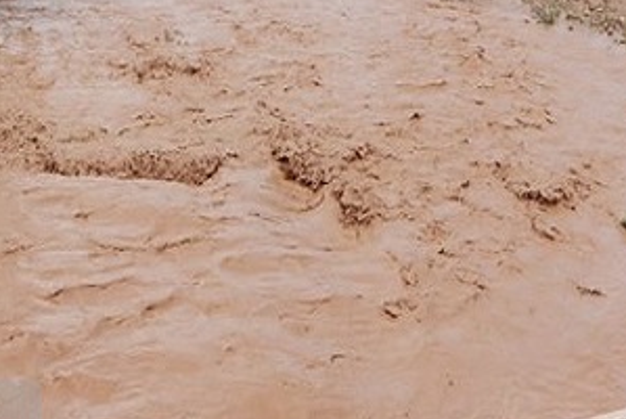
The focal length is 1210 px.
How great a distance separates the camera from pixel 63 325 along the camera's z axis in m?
7.86

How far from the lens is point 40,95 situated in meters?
13.5

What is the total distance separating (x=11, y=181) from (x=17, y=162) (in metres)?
0.58

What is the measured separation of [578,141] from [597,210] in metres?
2.28

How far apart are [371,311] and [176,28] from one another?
997cm

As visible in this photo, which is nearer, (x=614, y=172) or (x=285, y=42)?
(x=614, y=172)

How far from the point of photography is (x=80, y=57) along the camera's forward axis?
50.8ft

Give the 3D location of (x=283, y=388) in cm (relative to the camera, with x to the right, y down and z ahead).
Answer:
(-18, 107, 731)

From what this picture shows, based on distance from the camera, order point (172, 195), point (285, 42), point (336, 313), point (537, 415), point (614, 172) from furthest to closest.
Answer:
point (285, 42) → point (614, 172) → point (172, 195) → point (336, 313) → point (537, 415)

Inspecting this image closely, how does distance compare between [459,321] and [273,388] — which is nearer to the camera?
[273,388]

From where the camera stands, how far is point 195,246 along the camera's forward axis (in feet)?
31.0

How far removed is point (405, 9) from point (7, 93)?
823 centimetres

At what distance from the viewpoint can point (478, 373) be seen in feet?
25.5

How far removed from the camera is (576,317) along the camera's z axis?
8866 millimetres

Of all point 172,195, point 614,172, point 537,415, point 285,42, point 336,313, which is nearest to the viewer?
point 537,415

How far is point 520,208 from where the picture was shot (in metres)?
11.1

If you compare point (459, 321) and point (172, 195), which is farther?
point (172, 195)

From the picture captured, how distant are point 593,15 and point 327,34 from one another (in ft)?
15.6

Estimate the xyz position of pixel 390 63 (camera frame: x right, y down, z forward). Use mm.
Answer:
(1028, -1936, 16112)

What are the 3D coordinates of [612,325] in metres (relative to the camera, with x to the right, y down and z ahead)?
(2.10, 0.81, 8.77)

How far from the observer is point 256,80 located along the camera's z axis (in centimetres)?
1481

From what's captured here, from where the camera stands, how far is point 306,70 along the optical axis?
1550 centimetres

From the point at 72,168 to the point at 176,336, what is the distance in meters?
3.58
